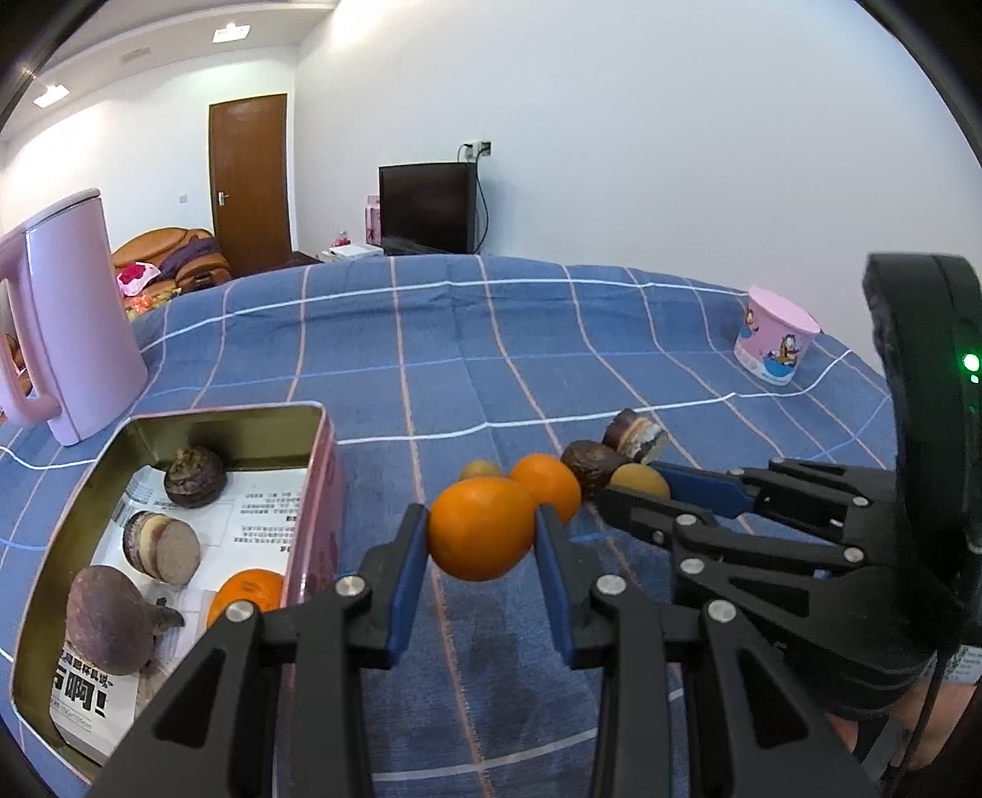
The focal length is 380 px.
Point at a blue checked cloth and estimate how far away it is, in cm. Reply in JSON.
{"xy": [437, 364], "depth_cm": 30.3}
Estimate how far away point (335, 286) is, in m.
0.324
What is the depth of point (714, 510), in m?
0.138
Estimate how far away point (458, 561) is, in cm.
10.7
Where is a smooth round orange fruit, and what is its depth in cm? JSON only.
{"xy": [482, 522], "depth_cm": 10.7}
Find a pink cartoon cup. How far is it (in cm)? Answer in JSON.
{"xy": [775, 336], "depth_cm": 30.6}
